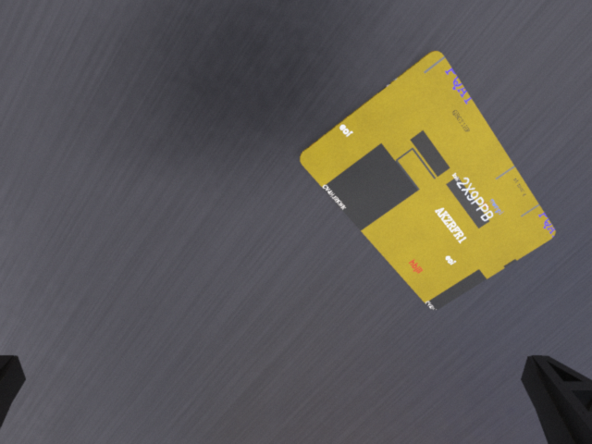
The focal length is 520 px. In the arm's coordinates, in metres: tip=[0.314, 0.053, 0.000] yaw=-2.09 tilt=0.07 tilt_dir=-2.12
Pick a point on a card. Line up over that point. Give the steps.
Card: at (429, 183)
Going straight down, the gripper lands at: (264, 188)
Gap right in the image ≈ 0.056 m
Gap up in the image ≈ 0.000 m
Image right, in the arm's axes = (cos(yaw), sin(yaw)) = (cos(-2.09), sin(-2.09)) = (-0.496, -0.868)
Image up, in the arm's axes = (-sin(yaw), cos(yaw)) = (0.868, -0.496)
Move = gap right × image right + gap up × image up = 0.056 × (-0.496, -0.868) + 0.000 × (0.868, -0.496) = (-0.028, -0.049) m
New position = tip + move = (0.314, 0.053) + (-0.028, -0.049) = (0.286, 0.004) m
Length of the move = √((-0.028)² + (-0.049)²) = 0.056 m
Lined up before the move (within 0.02 m)? 0.056 ≥ 0.02, so no
